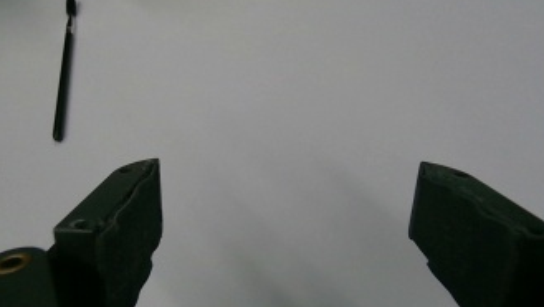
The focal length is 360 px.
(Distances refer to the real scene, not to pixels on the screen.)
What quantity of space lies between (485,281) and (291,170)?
0.420ft

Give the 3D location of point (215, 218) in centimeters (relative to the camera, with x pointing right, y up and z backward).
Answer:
(-2.9, -3.3, -18.3)

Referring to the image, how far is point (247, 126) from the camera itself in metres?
0.22

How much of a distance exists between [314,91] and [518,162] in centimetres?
11.8

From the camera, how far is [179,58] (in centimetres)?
25.9

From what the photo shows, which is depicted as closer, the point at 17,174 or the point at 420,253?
the point at 420,253

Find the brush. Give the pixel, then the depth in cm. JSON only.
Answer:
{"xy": [63, 71], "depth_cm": 25.4}

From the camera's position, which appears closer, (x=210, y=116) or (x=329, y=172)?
(x=329, y=172)

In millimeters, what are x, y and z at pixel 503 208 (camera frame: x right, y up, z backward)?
(48, -12, -77)

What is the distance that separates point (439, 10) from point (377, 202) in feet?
0.59

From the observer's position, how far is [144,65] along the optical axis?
0.26 meters

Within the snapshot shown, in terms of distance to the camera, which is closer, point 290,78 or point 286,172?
point 286,172

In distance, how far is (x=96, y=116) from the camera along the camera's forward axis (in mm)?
229

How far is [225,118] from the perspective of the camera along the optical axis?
223mm

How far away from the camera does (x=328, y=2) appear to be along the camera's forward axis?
29.2 cm

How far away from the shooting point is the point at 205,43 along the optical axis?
10.53 inches

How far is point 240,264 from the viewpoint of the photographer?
16.9cm

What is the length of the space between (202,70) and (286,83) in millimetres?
61
